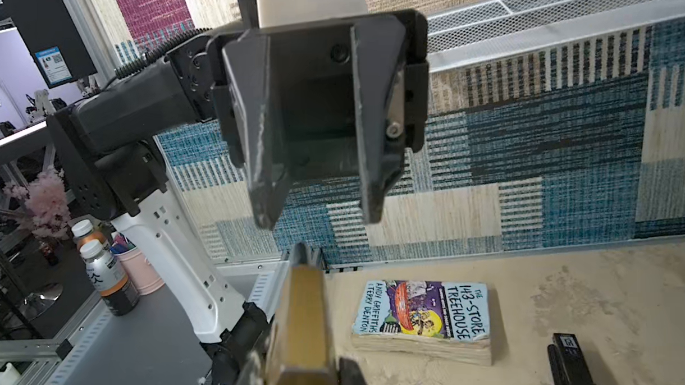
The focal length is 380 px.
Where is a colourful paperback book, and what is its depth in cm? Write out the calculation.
Location: (416, 315)
Edges: (356, 317), (489, 323)
Apparent span = √((489 - 356)² + (323 - 317)²) = 133 px
Physical span ≈ 19.3 cm
Depth = focal length · physical span / apparent span = 380 · 19.3 / 133 = 55.1 cm
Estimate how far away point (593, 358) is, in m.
0.480
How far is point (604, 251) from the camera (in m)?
0.610
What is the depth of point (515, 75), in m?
0.598
